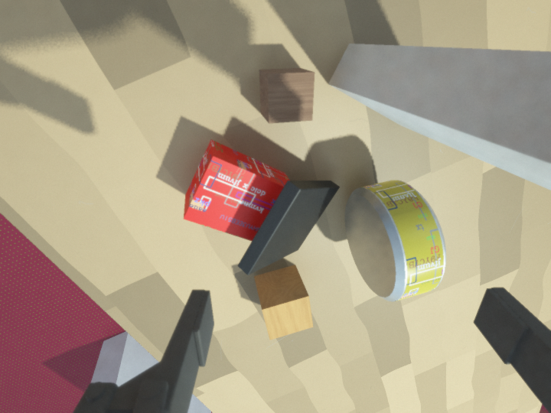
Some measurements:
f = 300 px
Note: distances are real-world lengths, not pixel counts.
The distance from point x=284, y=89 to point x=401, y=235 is 0.11 m.
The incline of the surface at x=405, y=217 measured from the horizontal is 55 degrees.
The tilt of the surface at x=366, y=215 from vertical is 0 degrees.
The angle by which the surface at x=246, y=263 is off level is 48 degrees.
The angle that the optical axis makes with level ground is 58 degrees.
